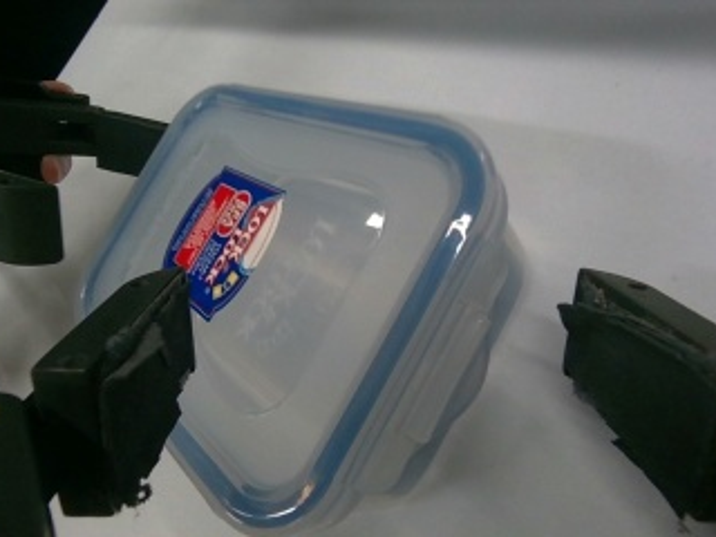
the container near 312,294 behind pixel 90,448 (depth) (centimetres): 3.9
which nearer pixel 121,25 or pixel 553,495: pixel 553,495
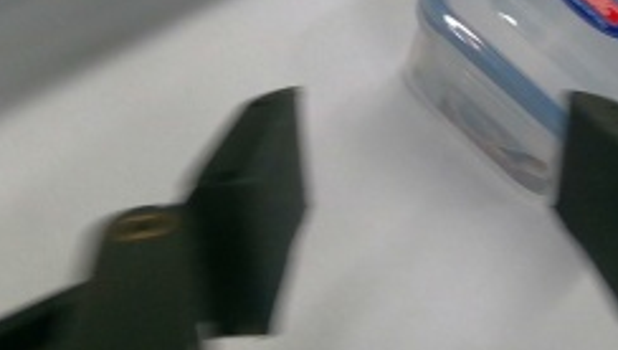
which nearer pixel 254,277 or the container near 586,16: pixel 254,277
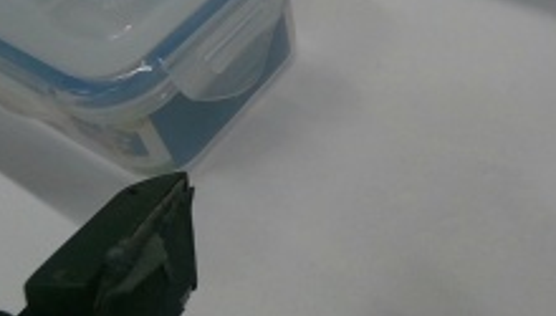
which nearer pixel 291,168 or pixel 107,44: pixel 107,44
